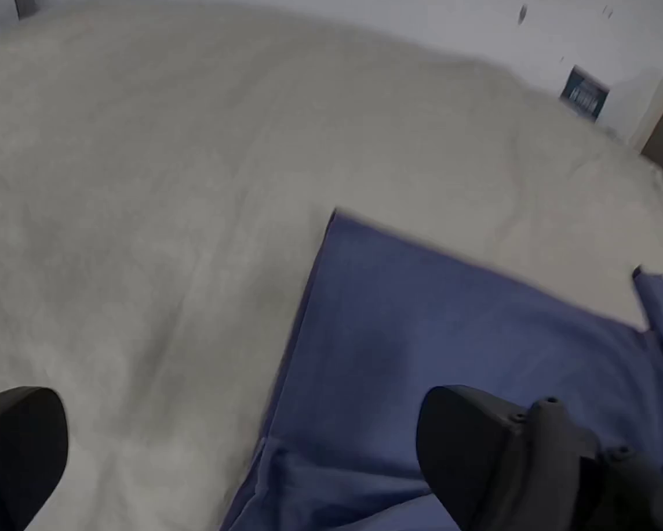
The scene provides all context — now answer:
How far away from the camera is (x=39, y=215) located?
0.623 feet

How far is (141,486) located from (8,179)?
0.980 ft

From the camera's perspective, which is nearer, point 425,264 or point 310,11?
point 425,264

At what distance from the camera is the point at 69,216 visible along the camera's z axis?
198 millimetres

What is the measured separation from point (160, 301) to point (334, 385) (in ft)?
0.397

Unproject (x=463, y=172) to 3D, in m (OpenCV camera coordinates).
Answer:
(0.155, -0.100, 0.353)

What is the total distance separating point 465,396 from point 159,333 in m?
0.170

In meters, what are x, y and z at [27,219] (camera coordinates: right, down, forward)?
(-0.244, -0.033, 0.185)

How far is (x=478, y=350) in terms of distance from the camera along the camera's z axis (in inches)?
9.08

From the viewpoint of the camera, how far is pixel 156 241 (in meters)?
0.210

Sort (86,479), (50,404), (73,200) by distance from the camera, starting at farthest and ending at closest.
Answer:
1. (73,200)
2. (86,479)
3. (50,404)

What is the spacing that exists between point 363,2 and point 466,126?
545 mm

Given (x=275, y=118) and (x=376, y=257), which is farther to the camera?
(x=275, y=118)

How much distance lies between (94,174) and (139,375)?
7.32 inches

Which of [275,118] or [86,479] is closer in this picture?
[86,479]

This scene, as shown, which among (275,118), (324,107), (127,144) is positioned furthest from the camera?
(324,107)

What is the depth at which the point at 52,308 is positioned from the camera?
16.1 centimetres

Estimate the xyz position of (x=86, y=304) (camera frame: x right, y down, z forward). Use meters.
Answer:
(-0.156, 0.030, 0.171)

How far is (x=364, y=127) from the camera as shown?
0.354 m

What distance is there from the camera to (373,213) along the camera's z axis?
278 mm

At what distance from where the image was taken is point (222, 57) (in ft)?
1.318

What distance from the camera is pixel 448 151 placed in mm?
371

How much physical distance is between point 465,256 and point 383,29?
0.759 meters
